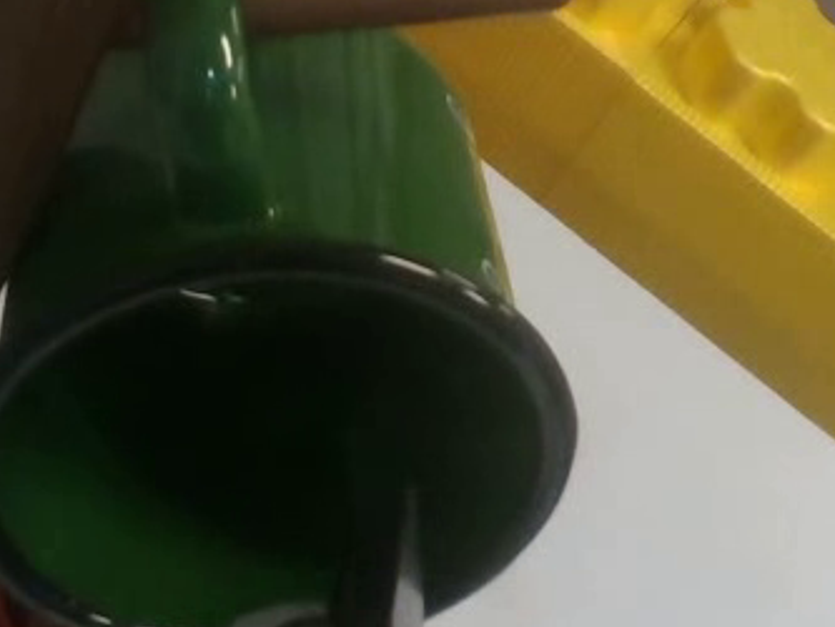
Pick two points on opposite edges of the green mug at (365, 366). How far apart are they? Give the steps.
Physical span ≈ 8.5 cm
Opposite edges: (39, 225), (571, 455)
Span in the image = √((571 − 39)² + (455 − 225)²) = 580 px
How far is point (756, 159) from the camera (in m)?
0.91
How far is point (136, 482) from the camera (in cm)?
25.8
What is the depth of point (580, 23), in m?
0.91
